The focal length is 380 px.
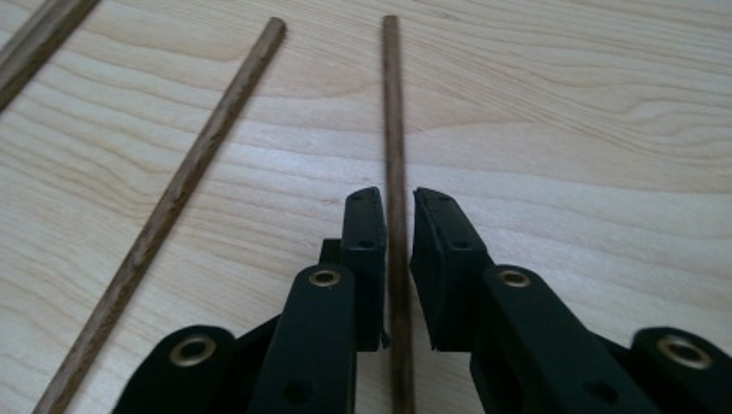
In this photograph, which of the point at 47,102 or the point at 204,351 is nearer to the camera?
the point at 204,351

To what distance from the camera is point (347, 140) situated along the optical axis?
5.40 inches

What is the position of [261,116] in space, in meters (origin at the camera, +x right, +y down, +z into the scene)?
(-0.039, -0.034, 0.141)

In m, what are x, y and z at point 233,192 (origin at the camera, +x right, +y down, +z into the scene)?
(-0.045, -0.005, 0.130)

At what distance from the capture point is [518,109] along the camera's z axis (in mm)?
141

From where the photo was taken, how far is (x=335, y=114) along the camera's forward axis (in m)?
0.14

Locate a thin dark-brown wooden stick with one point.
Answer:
(392, 112)

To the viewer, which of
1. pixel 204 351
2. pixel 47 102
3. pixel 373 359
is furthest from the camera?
pixel 47 102

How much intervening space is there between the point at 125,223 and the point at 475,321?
116mm

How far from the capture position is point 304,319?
0.06 m

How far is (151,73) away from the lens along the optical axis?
0.15m

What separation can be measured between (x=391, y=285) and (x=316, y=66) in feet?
0.32

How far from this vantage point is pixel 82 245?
0.404 ft

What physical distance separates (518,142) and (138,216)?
136 millimetres

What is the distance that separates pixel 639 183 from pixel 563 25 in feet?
0.25

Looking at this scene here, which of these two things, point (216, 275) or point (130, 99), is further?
point (130, 99)

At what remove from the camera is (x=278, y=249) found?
122 mm

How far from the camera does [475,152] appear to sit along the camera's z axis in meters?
0.14
